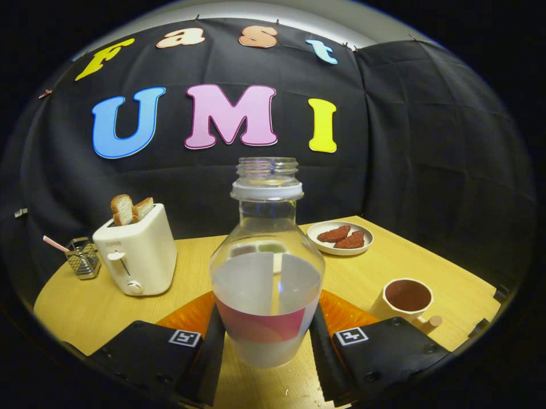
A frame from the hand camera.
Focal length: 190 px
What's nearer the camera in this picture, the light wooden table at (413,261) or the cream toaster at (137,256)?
the cream toaster
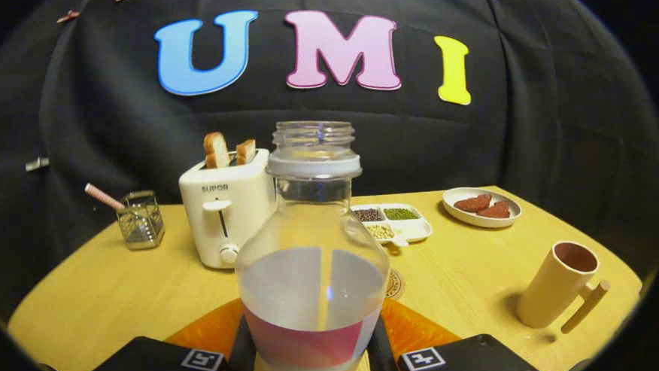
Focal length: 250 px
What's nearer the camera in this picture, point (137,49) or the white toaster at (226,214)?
the white toaster at (226,214)
